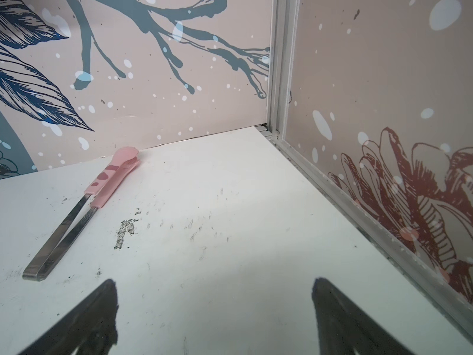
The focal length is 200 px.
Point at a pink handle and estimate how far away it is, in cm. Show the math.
Pixel: (126, 153)
Endpoints: (85, 193), (133, 147)
Size in the image = sqrt((133 - 85)**2 + (193 - 147)**2) = 66 px
Real size ~ 11.8 cm
Distance from the camera = focal length * real size / size in the image = 200 * 11.8 / 66 = 35.8 cm
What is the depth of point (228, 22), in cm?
39.7
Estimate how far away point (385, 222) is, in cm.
28.9
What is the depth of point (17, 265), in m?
0.24
